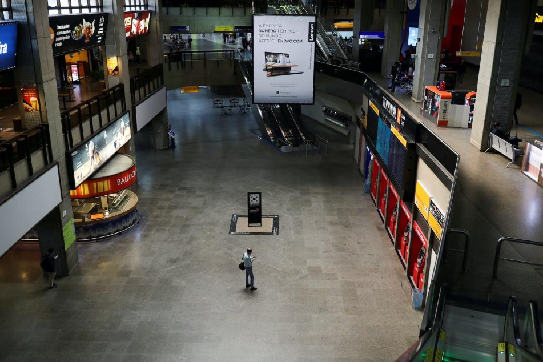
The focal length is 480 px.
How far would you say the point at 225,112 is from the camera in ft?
116

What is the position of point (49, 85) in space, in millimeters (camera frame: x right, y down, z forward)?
(-5918, -2533, 12728)

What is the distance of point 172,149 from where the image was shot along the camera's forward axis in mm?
26526

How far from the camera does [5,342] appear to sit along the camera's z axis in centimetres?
1083

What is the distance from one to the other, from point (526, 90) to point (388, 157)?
33.4 feet

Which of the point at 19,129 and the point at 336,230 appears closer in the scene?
the point at 19,129

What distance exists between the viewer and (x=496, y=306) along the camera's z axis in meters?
6.38

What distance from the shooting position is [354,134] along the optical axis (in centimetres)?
2759

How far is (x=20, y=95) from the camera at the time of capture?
12.4 m

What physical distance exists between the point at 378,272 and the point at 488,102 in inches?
222

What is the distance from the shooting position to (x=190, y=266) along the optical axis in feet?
47.2

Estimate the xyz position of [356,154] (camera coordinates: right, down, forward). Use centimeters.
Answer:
(431, -134, 2420)

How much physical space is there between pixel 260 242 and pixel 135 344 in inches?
237

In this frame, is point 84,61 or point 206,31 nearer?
point 84,61

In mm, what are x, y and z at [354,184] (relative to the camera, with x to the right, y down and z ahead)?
(3701, 140, 21362)

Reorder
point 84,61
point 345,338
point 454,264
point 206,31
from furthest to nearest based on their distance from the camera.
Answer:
1. point 206,31
2. point 84,61
3. point 345,338
4. point 454,264

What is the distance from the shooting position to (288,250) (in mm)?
15409

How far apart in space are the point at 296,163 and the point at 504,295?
58.3 ft

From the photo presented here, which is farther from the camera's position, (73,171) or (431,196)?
(73,171)

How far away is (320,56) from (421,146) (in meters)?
17.8

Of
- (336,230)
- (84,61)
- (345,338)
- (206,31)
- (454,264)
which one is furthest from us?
(206,31)

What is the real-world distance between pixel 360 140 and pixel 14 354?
1689cm

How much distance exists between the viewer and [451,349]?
5707mm
